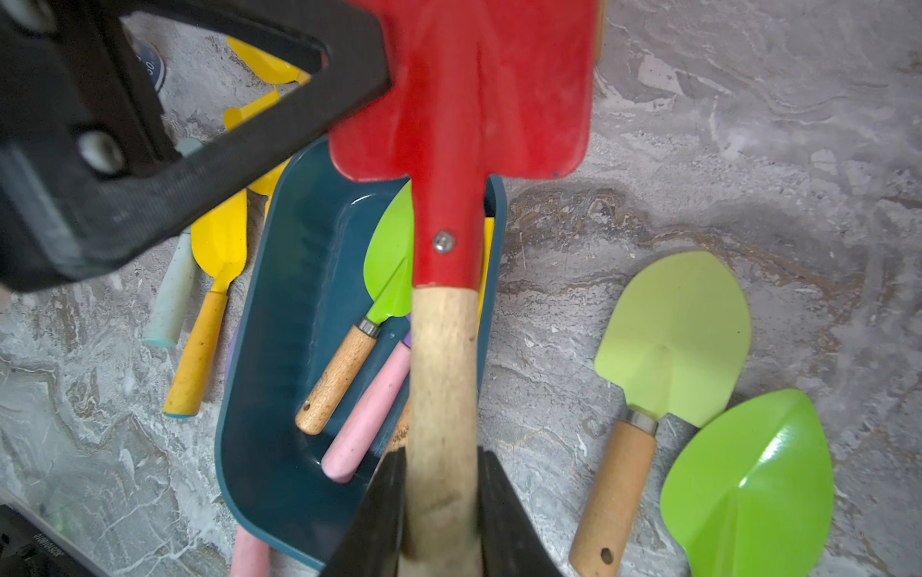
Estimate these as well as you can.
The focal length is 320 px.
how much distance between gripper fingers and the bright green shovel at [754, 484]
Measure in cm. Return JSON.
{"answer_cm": 20.1}
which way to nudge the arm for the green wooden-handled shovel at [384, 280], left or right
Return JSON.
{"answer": "left"}
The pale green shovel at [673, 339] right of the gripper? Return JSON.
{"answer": true}
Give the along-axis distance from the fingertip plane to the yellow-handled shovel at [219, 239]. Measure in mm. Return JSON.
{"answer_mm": 231}
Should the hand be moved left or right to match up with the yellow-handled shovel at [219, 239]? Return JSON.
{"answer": "left"}
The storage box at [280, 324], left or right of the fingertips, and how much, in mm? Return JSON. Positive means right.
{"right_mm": -123}
